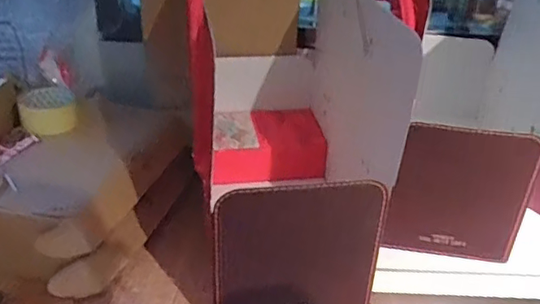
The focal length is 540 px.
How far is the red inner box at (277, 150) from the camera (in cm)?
85.9
